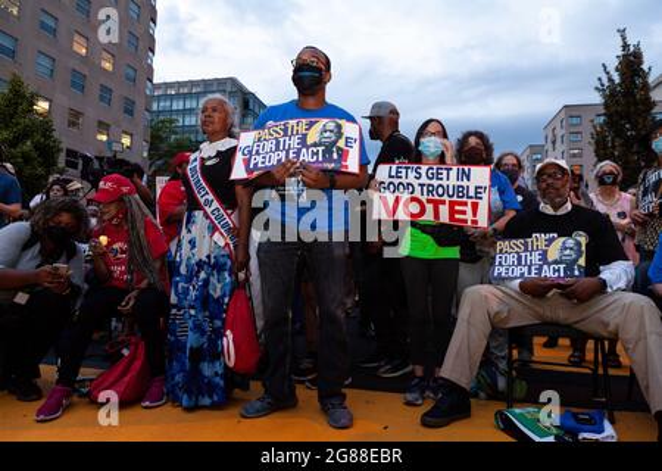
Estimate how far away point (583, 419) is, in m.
2.520
